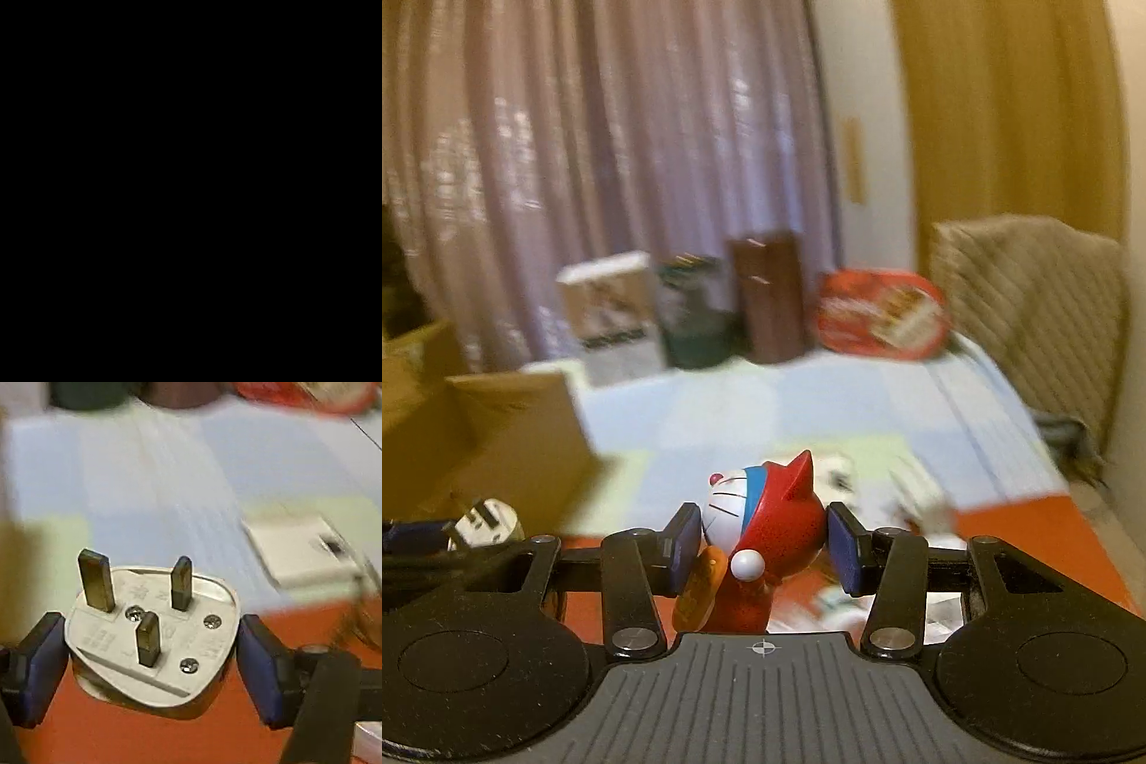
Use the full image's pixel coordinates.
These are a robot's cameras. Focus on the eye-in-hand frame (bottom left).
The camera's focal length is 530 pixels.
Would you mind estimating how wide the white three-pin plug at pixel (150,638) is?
1.8 inches
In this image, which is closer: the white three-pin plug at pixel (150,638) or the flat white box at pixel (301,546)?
the white three-pin plug
